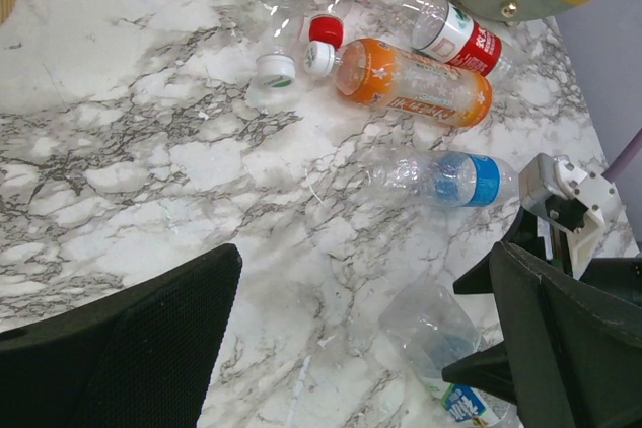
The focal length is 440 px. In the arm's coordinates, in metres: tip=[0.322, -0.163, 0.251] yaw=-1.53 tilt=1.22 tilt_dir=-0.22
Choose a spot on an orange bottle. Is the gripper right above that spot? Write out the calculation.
Orange bottle: pixel (412, 81)
Going straight down, the gripper lands at: (193, 287)
Gap right in the image ~ 0.172 m
Gap up in the image ~ 0.204 m
Image right, in the arm's axes = (cos(yaw), sin(yaw)) = (cos(-1.53), sin(-1.53)) = (0.041, -0.999)
Image up, in the arm's axes = (-sin(yaw), cos(yaw)) = (0.999, 0.041)
Move = gap right * image right + gap up * image up = 0.172 * (0.041, -0.999) + 0.204 * (0.999, 0.041) = (0.211, -0.163) m
Goal = tip + move = (0.322, -0.163) + (0.211, -0.163) = (0.533, -0.326) m
Length of the move = sqrt(0.211**2 + (-0.163)**2) = 0.267 m
Lined up (within 0.02 m)? 0.267 >= 0.02, so no
